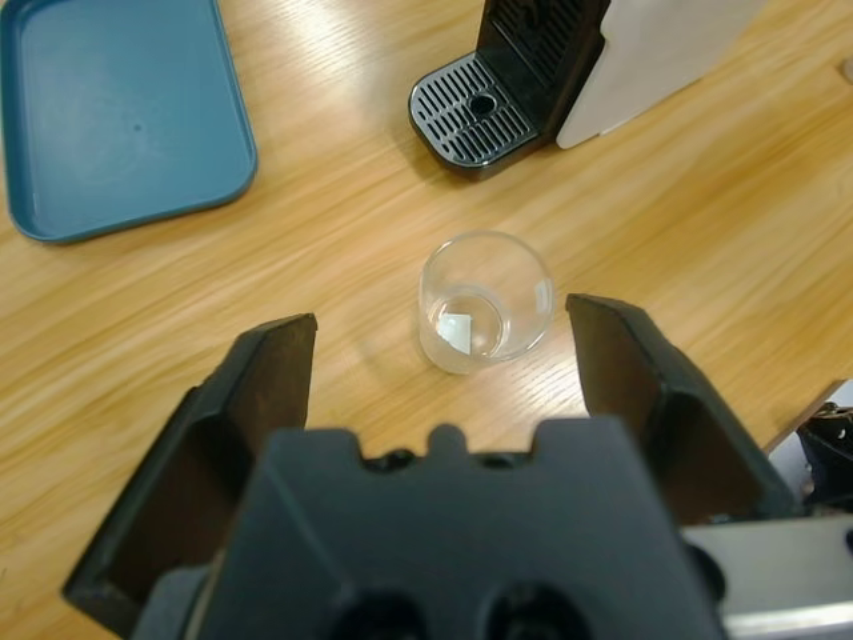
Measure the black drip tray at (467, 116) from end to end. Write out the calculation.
True size ≈ 8.3 cm
Opposite edges: (433, 72), (499, 159)
Size in the image = √((499 − 433)² + (159 − 72)²) = 109 px
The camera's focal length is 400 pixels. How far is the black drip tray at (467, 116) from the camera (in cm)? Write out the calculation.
Distance = focal length × true size ÷ size in the image = 400 × 8.3 ÷ 109 = 30.5 cm
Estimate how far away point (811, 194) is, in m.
0.331
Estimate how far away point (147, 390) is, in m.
0.257
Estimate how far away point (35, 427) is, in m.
0.246
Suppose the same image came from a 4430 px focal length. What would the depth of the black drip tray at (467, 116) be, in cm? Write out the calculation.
Distance = focal length × true size ÷ size in the image = 4430 × 8.3 ÷ 109 = 337.3 cm
